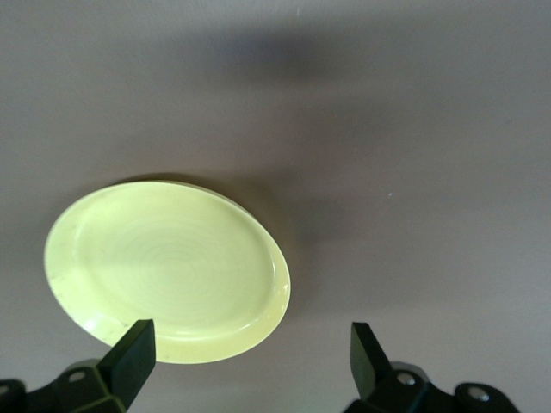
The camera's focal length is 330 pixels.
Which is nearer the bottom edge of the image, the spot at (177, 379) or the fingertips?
The spot at (177, 379).
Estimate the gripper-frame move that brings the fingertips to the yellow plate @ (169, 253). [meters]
Left: 0.07 m / up: 0.01 m / forward: 0.10 m.
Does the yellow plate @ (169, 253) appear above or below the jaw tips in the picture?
Above.
